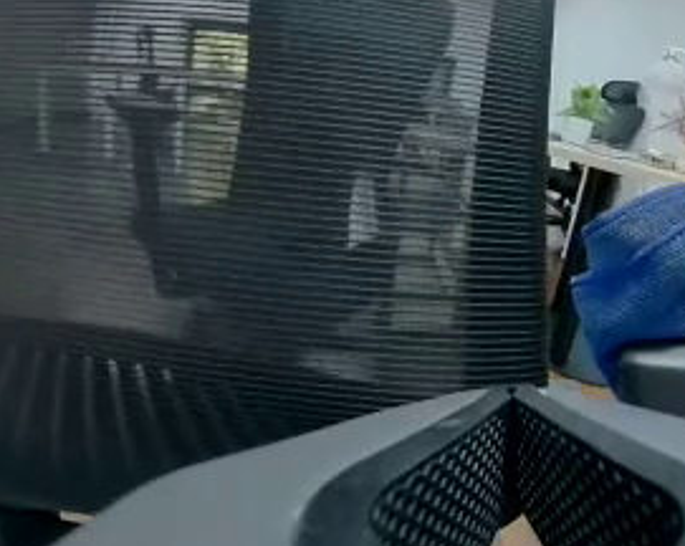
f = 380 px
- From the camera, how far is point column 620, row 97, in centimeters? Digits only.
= 191.5
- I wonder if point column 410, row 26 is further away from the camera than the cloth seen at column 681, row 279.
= Yes.
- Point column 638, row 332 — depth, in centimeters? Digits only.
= 11.6
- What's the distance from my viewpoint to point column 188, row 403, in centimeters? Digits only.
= 21.7
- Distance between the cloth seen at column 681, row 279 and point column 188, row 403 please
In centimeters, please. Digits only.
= 24.2
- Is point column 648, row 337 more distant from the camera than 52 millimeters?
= Yes.
